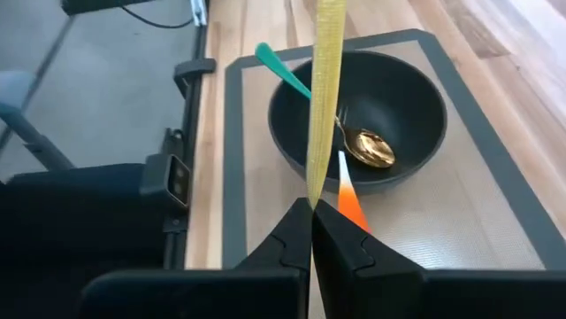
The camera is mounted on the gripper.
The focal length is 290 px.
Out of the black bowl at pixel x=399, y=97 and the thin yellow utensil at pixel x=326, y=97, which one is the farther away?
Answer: The black bowl
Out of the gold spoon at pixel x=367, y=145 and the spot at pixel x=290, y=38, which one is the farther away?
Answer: The spot at pixel x=290, y=38
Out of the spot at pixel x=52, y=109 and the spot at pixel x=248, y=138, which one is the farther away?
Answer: The spot at pixel x=52, y=109
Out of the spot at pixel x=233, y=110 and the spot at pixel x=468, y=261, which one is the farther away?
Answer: The spot at pixel x=233, y=110
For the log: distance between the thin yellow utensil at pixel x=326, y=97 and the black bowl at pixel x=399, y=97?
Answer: Around 214 mm
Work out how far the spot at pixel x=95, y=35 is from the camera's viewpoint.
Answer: Around 2112 mm
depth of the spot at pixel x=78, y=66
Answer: Around 1930 mm
